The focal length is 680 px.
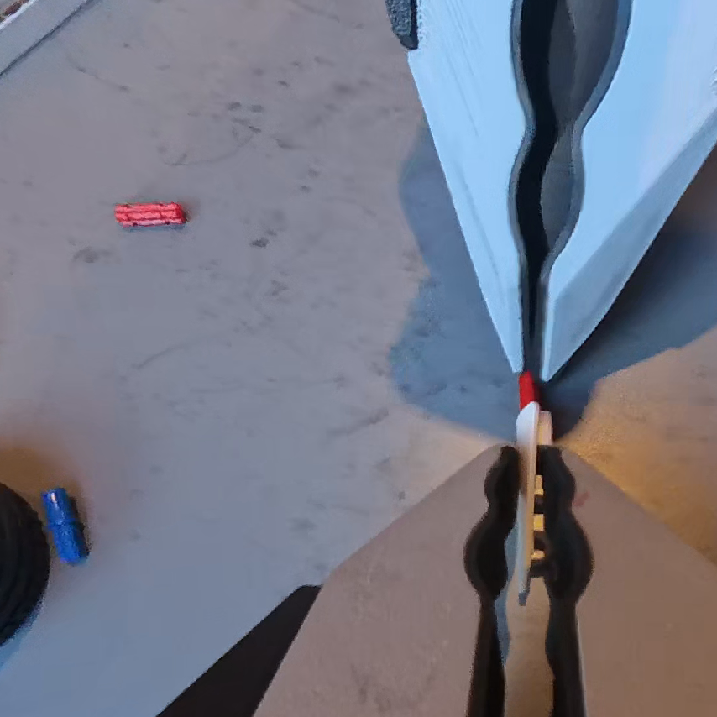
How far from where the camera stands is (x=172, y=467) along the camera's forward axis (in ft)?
0.550

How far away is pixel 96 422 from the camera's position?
0.580 ft

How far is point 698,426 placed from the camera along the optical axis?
14.3 cm

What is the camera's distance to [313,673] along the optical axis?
0.079 meters

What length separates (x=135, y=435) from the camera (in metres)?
0.173

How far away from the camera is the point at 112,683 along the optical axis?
0.484 feet

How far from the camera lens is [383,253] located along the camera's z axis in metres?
0.181

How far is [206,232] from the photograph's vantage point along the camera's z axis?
0.194 meters
